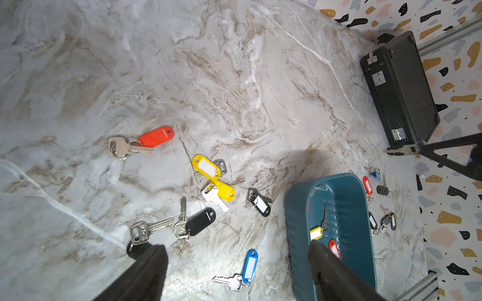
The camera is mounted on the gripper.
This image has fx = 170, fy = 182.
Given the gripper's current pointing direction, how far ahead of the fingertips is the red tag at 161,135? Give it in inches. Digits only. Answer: 6.4
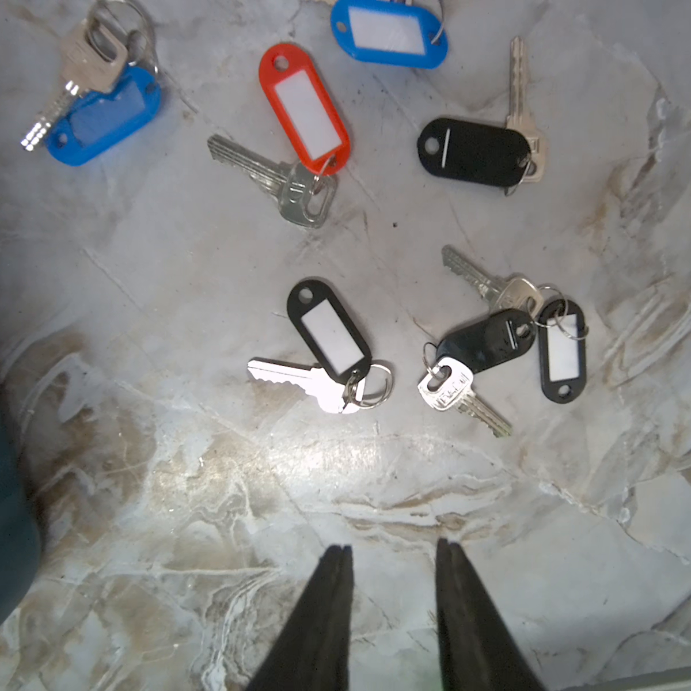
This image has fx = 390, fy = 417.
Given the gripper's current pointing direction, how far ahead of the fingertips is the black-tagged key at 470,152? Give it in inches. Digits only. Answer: 4.6
